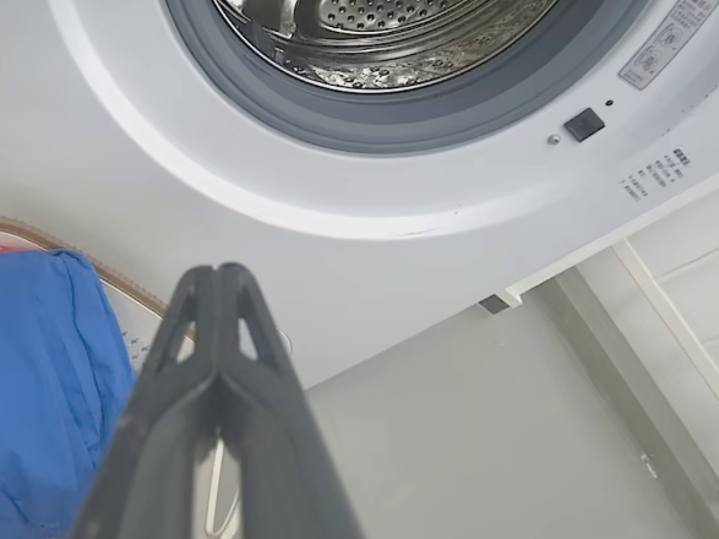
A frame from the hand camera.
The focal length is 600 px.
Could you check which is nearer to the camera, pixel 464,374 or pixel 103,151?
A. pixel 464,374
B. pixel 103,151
B
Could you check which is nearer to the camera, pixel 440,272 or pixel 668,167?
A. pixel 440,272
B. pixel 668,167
B
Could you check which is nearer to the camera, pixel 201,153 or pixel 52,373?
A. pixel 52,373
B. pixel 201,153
A
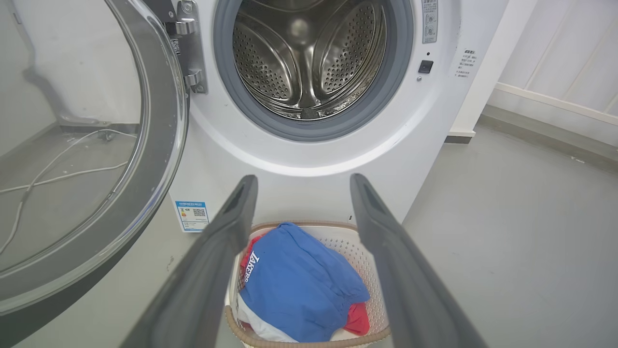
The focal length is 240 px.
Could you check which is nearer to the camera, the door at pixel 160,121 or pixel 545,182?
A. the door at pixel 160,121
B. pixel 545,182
A
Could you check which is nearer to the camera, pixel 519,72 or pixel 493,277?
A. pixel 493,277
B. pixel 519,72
A
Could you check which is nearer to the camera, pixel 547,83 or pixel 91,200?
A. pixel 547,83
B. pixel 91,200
B
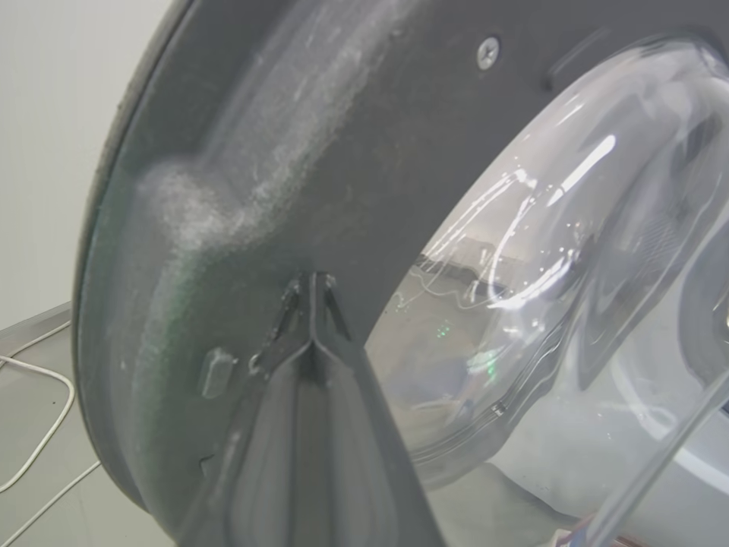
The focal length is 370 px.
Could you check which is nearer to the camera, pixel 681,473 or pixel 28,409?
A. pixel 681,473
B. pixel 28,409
A
